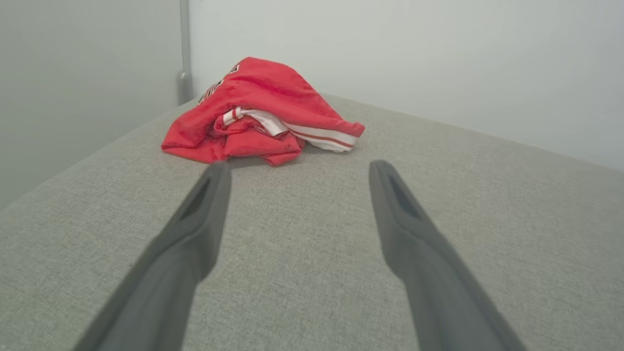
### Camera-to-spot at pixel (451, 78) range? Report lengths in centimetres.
69.1 cm

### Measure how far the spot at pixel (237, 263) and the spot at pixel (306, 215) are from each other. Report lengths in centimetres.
7.2 cm

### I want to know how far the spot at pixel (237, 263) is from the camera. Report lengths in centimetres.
26.2 cm

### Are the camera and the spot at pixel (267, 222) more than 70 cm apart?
No

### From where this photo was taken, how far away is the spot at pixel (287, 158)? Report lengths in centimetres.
35.5 cm

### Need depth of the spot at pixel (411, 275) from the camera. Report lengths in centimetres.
7.6 cm

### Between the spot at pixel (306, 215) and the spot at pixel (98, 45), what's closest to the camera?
The spot at pixel (306, 215)

